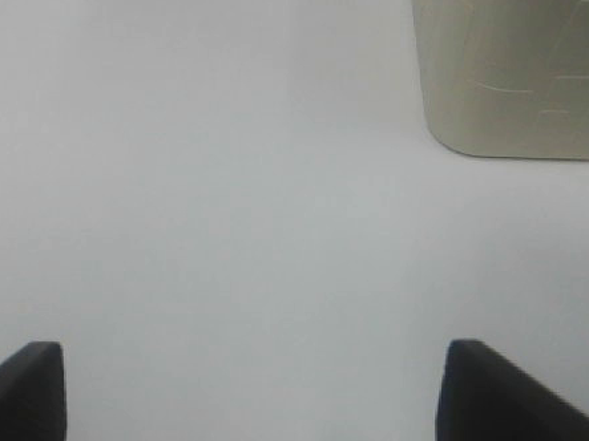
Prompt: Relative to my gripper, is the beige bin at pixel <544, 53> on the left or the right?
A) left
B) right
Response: B

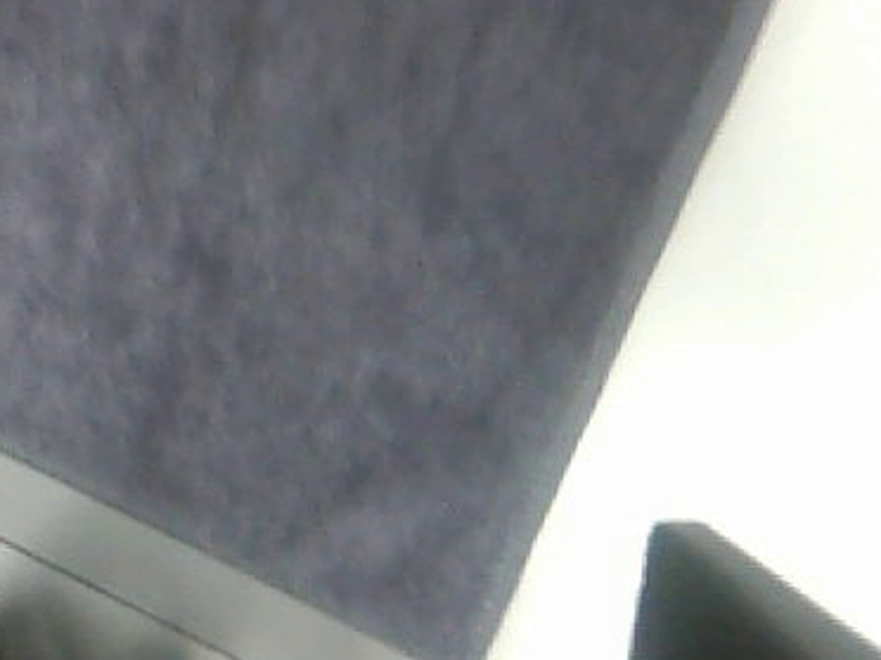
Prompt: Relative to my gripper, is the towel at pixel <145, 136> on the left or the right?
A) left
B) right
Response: A

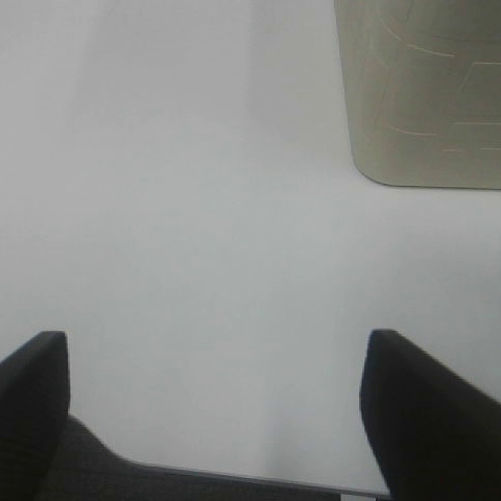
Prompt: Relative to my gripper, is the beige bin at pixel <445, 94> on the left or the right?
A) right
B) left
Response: A

